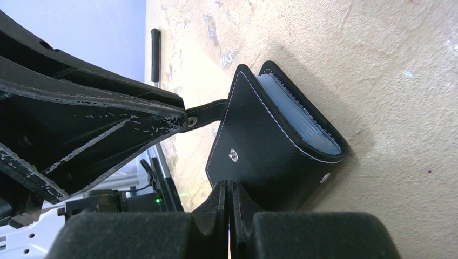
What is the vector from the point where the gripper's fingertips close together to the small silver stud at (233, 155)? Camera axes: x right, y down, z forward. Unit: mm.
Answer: [2, -21, 2]
